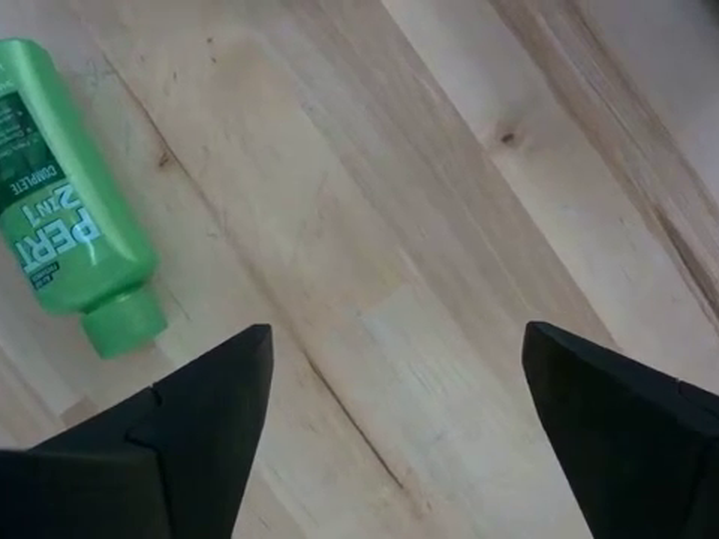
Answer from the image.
1. Camera-to-spot at column 665, row 226 range? Give it in inches. Just the number.
6.9
2. What's the camera's distance to the bright green little bottle at column 44, row 189? Give it in inches. Just the number.
5.5
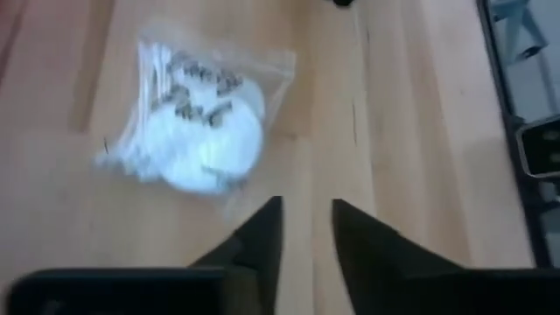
3. Camera-to-spot at column 153, row 217 range? Give it in inches. Just the number.
6.0
4. What's the camera's distance to the spot at column 285, row 188? Give it in inches. Just the number.
7.0
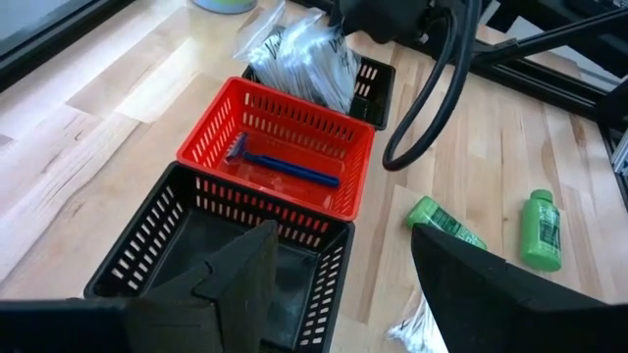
5. Camera-to-red basket at column 196, row 147 range? Give it in inches. Just the number.
10.7
6. What's the camera's distance to the blue razor at column 285, row 168? Give it in inches. Just the number.
12.8
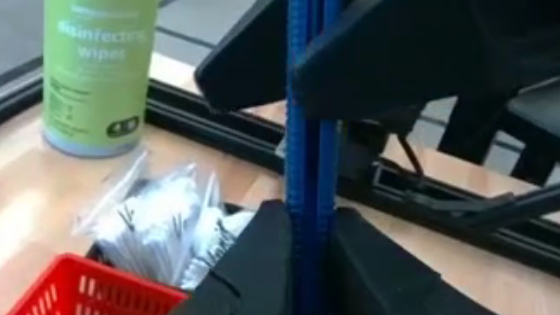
7. Camera-to-thin blue stick at column 310, row 187 range? Give it in inches. Just the number.
4.0
8. What's the camera's distance to the spot at column 248, row 295? Give it in inches. Just the number.
2.7
